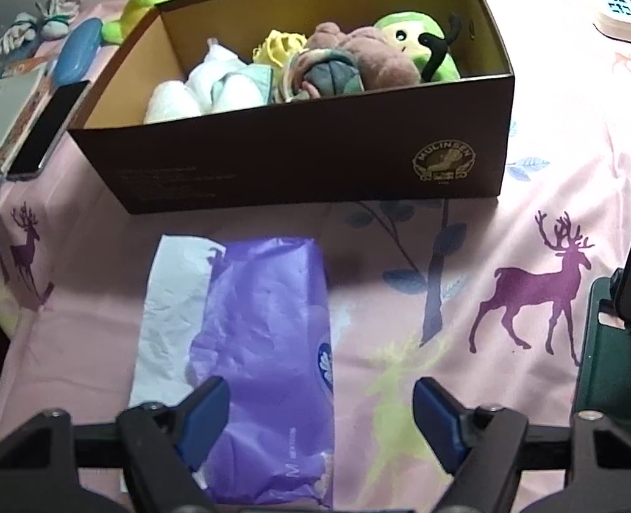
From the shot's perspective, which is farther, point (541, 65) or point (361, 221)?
point (541, 65)

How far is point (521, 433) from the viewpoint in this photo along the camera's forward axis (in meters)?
0.084

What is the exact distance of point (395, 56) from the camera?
0.987 ft

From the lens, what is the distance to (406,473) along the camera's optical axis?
0.762 ft

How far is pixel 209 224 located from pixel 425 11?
0.293 metres

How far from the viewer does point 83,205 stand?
1.467ft

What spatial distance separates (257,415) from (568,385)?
18.7 centimetres

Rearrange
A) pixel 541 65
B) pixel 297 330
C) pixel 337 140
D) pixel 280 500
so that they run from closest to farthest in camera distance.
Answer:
pixel 280 500, pixel 297 330, pixel 337 140, pixel 541 65

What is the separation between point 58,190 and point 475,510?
21.22 inches

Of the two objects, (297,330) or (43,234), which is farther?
(43,234)

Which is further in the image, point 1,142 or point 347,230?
point 1,142

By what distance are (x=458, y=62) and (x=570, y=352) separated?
317 mm

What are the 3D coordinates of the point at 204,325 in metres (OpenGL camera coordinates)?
(-0.058, -0.036, -0.231)

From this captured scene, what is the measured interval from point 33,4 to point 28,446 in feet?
3.462

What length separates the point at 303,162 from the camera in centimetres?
31.0

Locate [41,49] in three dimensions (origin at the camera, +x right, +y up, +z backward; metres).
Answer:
(-0.539, 0.412, -0.707)

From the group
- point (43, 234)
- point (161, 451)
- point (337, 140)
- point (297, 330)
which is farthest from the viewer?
point (43, 234)

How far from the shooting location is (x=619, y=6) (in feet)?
1.368

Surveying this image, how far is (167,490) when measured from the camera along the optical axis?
6.5 cm

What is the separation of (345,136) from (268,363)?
150 mm

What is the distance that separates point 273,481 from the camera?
192 millimetres

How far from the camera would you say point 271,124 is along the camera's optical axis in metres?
0.276

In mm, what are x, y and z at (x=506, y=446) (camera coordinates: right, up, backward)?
(38, -37, -79)
